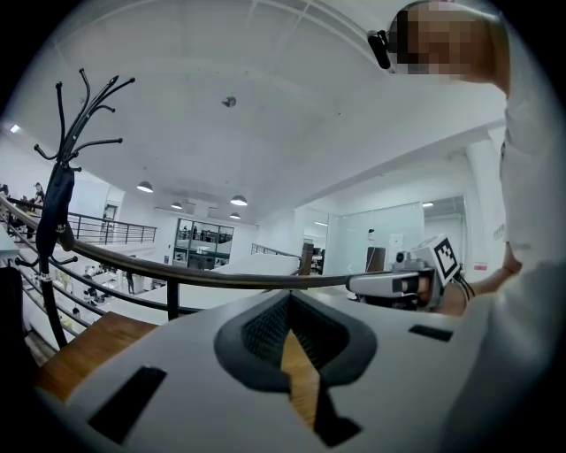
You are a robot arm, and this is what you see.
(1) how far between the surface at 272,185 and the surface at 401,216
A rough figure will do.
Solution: 4.2 m.
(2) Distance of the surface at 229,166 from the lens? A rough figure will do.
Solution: 4.1 m.
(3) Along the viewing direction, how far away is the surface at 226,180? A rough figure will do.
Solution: 4.9 m.
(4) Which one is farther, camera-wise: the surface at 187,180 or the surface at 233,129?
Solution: The surface at 187,180.
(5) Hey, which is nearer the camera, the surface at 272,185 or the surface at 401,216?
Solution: The surface at 401,216.
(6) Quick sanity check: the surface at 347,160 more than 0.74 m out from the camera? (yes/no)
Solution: Yes.
